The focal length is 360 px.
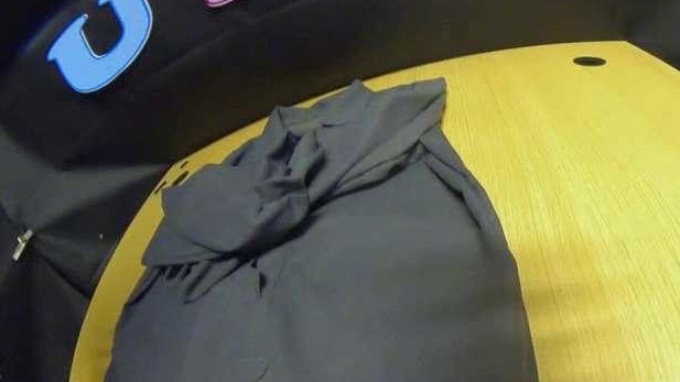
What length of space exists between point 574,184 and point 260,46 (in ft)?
1.936

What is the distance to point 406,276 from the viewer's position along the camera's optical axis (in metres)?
0.244

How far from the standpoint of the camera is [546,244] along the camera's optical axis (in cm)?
21.3

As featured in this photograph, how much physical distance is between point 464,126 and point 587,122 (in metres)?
0.143

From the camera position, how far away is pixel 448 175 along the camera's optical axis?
1.001 feet

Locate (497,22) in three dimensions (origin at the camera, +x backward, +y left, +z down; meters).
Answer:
(-0.539, -0.241, -0.369)

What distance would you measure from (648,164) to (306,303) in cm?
32.7

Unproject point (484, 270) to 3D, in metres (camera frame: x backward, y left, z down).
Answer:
(-0.215, -0.095, 0.059)

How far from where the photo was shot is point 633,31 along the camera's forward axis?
1.525 ft

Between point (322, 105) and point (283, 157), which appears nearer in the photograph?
point (283, 157)

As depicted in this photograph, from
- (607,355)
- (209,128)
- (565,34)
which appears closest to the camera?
(607,355)

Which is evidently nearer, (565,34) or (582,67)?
(582,67)

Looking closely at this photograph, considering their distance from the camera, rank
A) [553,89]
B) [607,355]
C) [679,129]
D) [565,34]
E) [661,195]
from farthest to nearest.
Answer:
[565,34], [553,89], [679,129], [661,195], [607,355]

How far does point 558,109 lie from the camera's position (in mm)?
354

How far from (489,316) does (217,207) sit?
0.956ft

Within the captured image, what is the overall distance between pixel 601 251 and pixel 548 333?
8.0cm

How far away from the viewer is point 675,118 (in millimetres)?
258

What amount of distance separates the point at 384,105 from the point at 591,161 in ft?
0.757

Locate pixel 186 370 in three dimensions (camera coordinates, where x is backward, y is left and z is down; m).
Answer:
(-0.278, 0.165, 0.171)

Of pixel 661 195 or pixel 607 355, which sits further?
pixel 661 195

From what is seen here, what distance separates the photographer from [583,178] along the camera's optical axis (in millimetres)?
247

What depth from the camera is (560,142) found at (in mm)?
300

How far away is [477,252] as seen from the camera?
231mm
